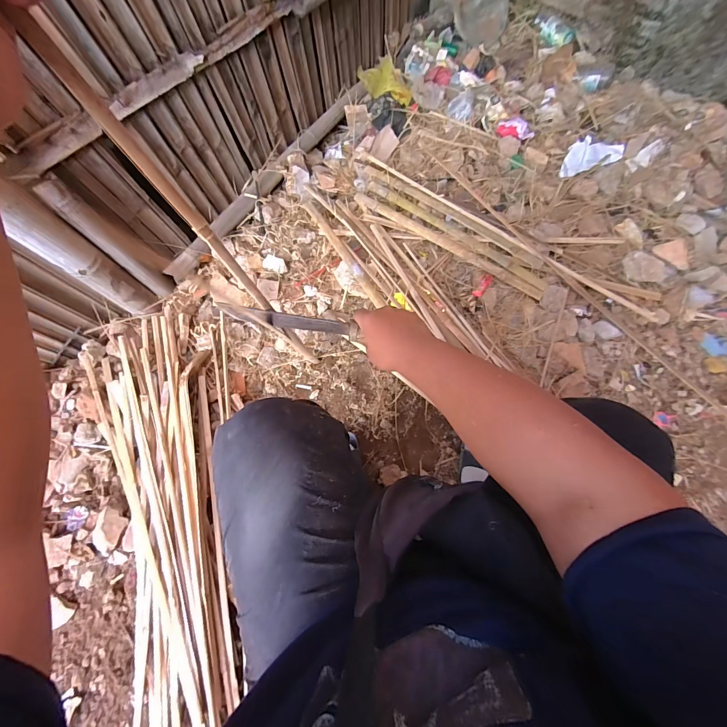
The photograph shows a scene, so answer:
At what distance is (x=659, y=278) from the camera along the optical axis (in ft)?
2.789

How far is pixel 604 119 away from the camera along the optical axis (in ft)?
3.344

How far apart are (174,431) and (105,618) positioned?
40.9 centimetres

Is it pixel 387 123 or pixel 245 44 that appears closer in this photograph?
pixel 245 44

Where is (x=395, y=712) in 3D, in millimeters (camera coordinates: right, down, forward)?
(22, 234, 223)

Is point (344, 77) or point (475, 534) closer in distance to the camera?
point (475, 534)

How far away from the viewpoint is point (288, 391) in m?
0.845

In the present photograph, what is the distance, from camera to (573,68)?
1039 mm

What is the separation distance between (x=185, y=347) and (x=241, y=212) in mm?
394

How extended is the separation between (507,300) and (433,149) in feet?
1.723

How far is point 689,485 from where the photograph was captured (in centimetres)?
73.4

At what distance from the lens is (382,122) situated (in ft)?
3.430

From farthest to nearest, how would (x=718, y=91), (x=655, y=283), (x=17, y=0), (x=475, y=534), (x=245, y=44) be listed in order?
(x=718, y=91) > (x=655, y=283) > (x=245, y=44) > (x=475, y=534) > (x=17, y=0)

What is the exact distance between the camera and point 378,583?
0.844 feet

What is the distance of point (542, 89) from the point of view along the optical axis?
1044mm

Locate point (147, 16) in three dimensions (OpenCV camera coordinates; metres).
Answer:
(-0.383, -0.613, 0.588)

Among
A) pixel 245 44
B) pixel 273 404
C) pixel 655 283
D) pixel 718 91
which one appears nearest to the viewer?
pixel 273 404

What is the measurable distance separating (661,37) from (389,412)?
1.369 m

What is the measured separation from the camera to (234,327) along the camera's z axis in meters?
0.838

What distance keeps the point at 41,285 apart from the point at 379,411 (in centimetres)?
78.0

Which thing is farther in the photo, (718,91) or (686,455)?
(718,91)

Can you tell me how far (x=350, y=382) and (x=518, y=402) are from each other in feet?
1.921

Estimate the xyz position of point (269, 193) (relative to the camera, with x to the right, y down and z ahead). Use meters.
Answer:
(-0.265, -0.480, 0.940)
